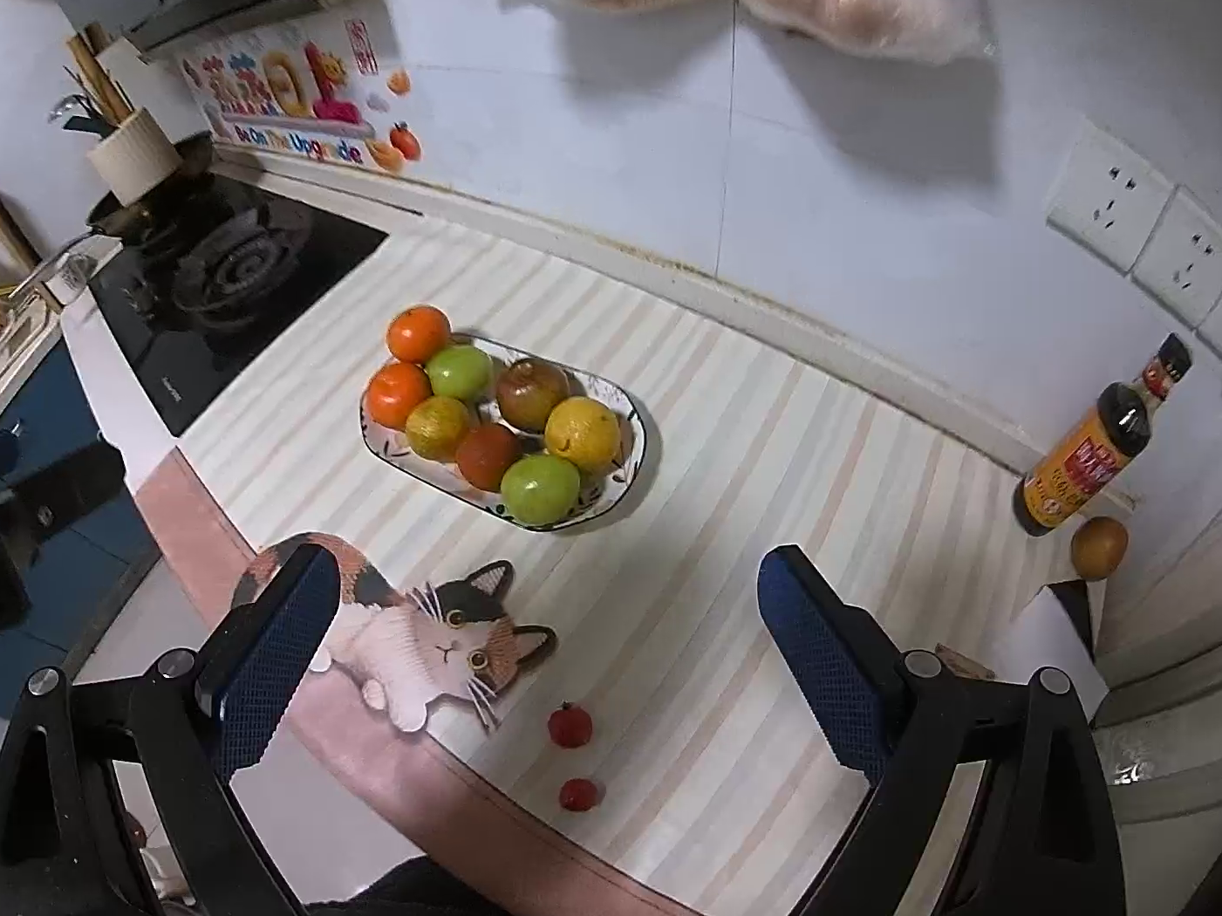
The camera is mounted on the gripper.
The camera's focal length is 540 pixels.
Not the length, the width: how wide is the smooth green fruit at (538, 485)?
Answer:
Approx. 6.0 centimetres
